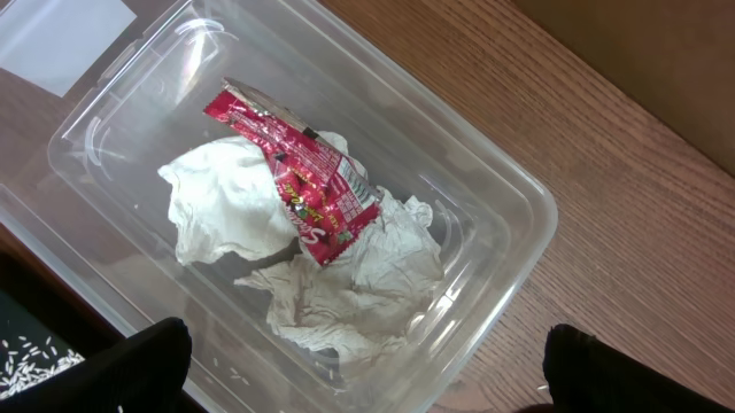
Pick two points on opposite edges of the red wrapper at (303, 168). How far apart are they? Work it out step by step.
True span ≈ 12.6 cm
Edge pixels: (240, 83), (355, 238)
Span in pixels = √((355 − 240)² + (238 − 83)²) = 193 px
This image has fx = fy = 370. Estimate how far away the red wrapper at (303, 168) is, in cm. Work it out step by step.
Depth = focal length × true span ÷ span in pixels = 370 × 12.6 ÷ 193 = 24.2 cm
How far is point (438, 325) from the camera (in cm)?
27.7
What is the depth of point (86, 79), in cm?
28.5
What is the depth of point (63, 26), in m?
0.240
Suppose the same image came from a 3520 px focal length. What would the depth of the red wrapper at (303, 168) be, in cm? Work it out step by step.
Depth = focal length × true span ÷ span in pixels = 3520 × 12.6 ÷ 193 = 229.8 cm
